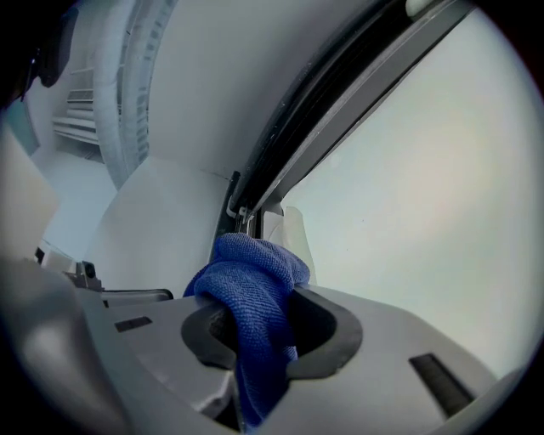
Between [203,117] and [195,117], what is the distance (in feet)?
0.064

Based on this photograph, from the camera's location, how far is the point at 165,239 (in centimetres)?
20.4

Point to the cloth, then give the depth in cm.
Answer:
[251, 263], 8.5 cm

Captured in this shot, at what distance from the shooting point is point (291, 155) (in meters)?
0.132

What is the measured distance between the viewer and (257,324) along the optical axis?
0.065m

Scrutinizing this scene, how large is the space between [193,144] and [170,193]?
0.131 metres

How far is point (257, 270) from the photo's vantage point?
8.4 centimetres

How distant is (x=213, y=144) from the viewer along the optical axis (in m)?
0.270

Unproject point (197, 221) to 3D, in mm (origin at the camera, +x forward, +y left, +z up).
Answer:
(260, 166, -11)

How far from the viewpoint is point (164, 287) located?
165mm

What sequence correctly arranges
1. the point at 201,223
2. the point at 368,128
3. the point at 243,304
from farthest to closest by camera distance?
1. the point at 201,223
2. the point at 368,128
3. the point at 243,304

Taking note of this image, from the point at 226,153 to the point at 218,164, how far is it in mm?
43

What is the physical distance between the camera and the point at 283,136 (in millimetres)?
126

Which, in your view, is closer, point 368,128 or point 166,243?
point 368,128

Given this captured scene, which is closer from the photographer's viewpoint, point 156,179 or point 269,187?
point 269,187

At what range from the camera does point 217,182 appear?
34.0 cm

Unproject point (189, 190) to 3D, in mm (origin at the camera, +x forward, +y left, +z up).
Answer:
(282, 207, 64)
